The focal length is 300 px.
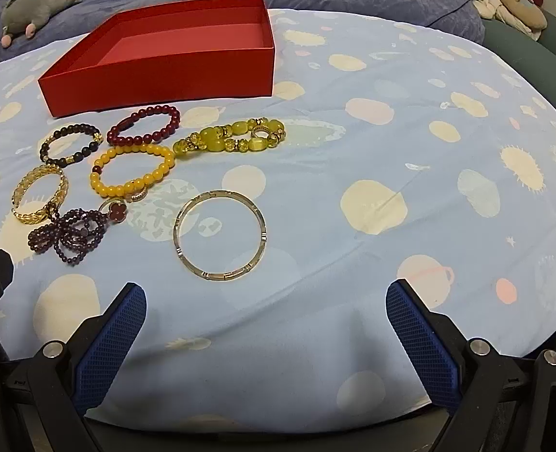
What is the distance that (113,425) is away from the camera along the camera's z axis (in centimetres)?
10.8

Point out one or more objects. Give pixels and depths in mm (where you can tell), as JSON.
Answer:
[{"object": "gold bangle", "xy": [40, 192]}, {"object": "thin metal bangle", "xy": [220, 243]}, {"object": "purple bead strand", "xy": [72, 233]}, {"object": "sheet", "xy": [459, 168], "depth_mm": 215}, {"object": "grey plush toy", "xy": [38, 1]}]

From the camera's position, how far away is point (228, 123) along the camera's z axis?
0.763 ft

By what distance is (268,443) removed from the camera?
0.12 m

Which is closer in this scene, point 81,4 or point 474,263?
point 474,263

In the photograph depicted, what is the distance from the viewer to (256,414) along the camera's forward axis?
0.12 metres

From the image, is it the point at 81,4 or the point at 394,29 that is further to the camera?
the point at 81,4

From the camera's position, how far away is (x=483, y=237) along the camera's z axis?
0.577 ft

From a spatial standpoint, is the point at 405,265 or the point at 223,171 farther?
the point at 223,171

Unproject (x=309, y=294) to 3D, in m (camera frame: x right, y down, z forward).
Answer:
(0.016, 0.035, 0.153)

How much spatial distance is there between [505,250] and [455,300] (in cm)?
6.8

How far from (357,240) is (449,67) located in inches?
14.39

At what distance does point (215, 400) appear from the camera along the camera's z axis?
120mm

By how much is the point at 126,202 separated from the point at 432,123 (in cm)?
27.4

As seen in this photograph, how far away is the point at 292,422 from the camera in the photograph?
0.12m

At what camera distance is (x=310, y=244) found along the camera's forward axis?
17.1 centimetres

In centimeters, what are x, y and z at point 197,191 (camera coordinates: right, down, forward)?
(-5.3, -2.2, 19.0)

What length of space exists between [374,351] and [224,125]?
7.31 inches
